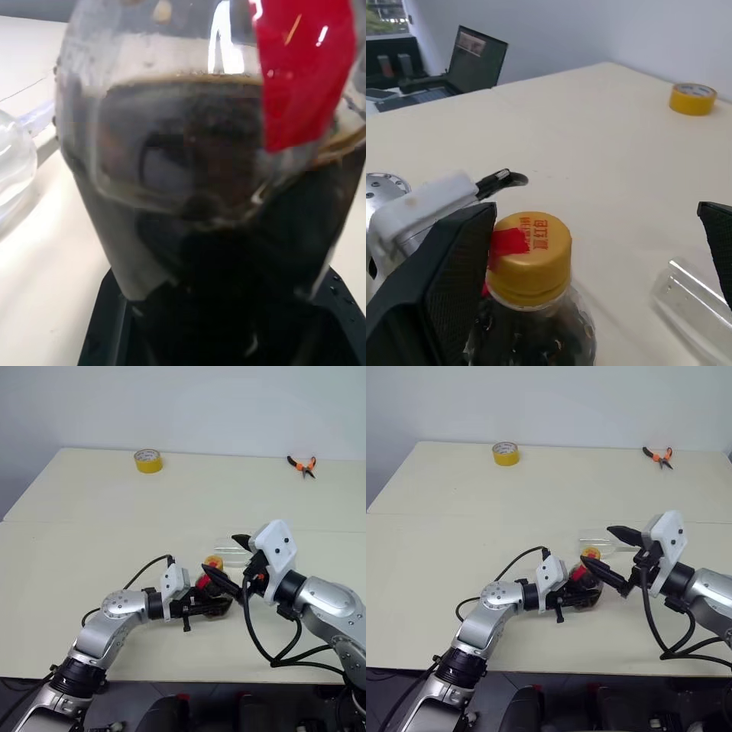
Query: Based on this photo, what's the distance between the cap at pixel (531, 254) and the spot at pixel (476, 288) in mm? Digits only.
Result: 21
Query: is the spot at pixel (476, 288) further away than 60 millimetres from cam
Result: Yes
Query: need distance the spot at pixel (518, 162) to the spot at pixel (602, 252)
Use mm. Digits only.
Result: 185
